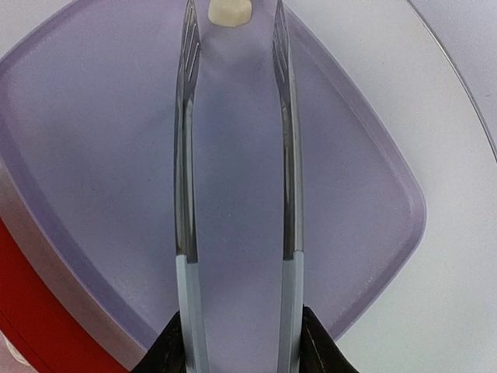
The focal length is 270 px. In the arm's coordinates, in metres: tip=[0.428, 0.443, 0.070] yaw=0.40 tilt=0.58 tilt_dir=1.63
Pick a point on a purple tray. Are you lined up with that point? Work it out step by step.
Purple tray: pixel (88, 83)
Where the gripper would land: (219, 280)
Gap right in the picture ≈ -0.086 m
Gap up in the picture ≈ 0.124 m
Picture right, in the arm's axes = (cos(yaw), sin(yaw)) = (cos(0.40), sin(0.40)) = (0.921, 0.389)
Picture up, in the arm's axes = (-sin(yaw), cos(yaw)) = (-0.389, 0.921)
Move = gap right * picture right + gap up * picture up = -0.086 * (0.921, 0.389) + 0.124 * (-0.389, 0.921) = (-0.127, 0.081) m
New position = tip + move = (0.428, 0.443) + (-0.127, 0.081) = (0.301, 0.524) m
Length of the move = sqrt((-0.127)^2 + 0.081^2) = 0.151 m
Lined up (within 0.02 m)? 0.151 >= 0.02, so no
